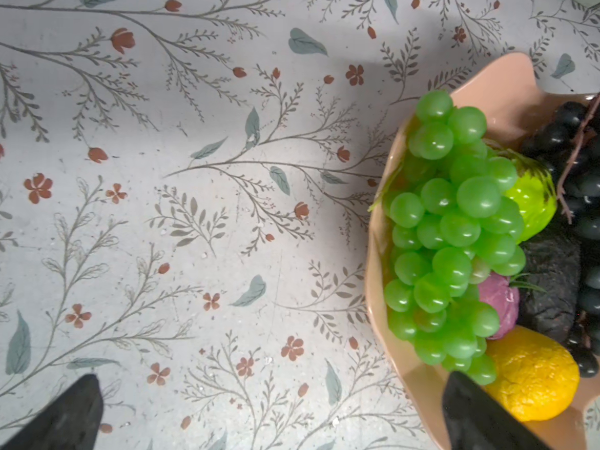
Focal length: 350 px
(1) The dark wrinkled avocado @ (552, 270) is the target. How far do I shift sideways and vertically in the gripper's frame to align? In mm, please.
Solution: right: 195 mm / down: 63 mm
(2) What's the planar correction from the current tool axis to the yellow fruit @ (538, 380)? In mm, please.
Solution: right: 169 mm / down: 107 mm
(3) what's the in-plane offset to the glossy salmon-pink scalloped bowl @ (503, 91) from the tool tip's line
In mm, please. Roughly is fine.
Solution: right: 168 mm / up: 38 mm
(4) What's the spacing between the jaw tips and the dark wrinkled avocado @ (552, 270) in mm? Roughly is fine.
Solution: 241 mm
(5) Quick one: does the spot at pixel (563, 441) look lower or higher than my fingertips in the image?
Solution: lower
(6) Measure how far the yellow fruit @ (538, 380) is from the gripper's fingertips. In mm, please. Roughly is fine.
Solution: 216 mm
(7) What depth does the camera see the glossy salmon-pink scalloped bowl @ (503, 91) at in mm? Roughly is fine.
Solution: 247 mm
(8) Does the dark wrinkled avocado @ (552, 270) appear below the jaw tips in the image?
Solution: no
